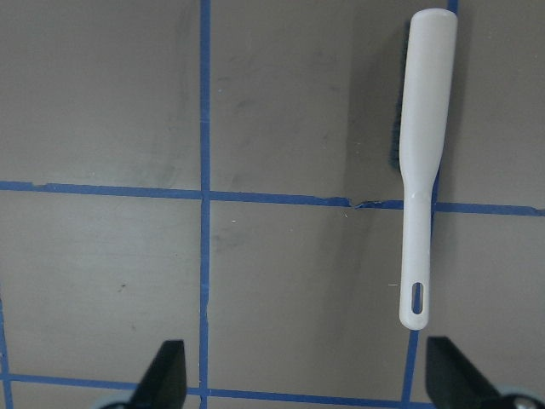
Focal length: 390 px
Is the brush handle @ x=432, y=34 located on the left relative to the gripper in this image? (Y/N)

N.

In the eye-in-hand camera, how far vertically is the brush handle @ x=432, y=34 from the gripper's approach line? Round it.

0.19 m up.

How far must the jaws travel forward to reach the level of the brush handle @ x=432, y=34? Round it.

0.19 m.

